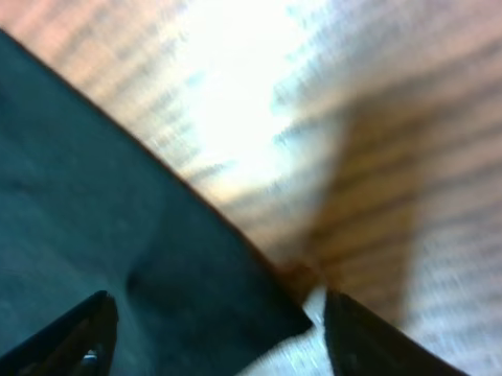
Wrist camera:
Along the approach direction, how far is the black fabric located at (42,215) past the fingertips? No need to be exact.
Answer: Roughly 27 mm.
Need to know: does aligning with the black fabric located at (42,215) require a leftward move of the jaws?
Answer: Yes.
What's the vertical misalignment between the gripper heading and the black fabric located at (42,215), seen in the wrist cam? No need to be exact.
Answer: Up by 15 mm.
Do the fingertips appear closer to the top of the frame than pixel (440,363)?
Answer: Yes.
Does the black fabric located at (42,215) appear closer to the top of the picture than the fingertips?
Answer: Yes.
